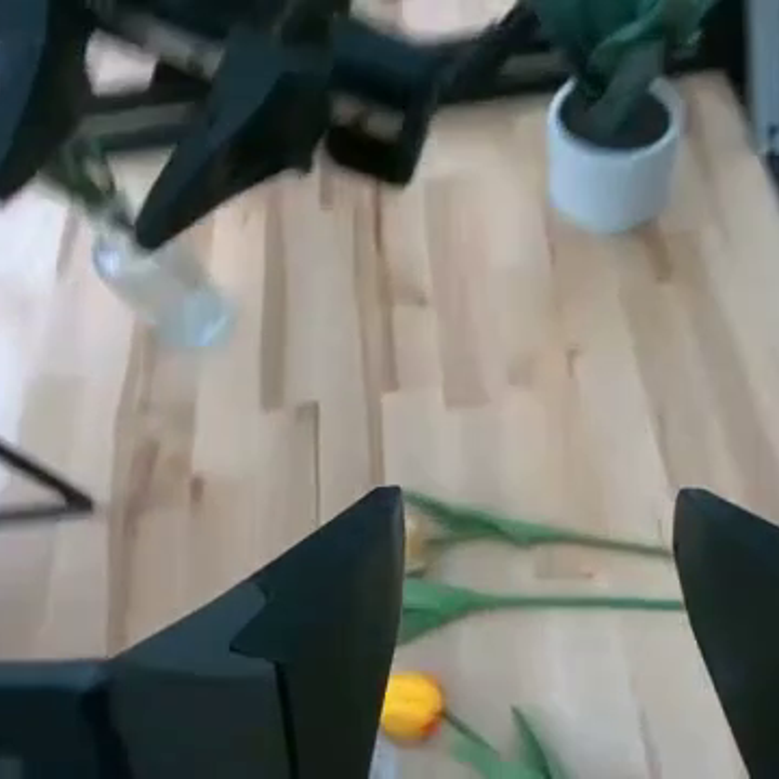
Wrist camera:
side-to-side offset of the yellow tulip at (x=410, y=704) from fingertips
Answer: left 4.8 cm
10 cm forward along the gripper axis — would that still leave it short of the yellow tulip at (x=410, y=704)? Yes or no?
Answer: yes
